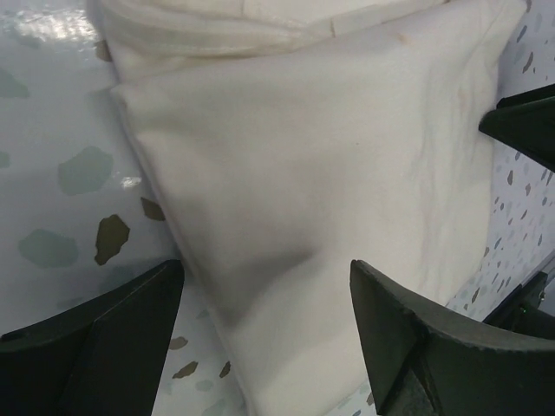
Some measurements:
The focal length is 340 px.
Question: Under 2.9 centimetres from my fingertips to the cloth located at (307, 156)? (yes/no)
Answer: no

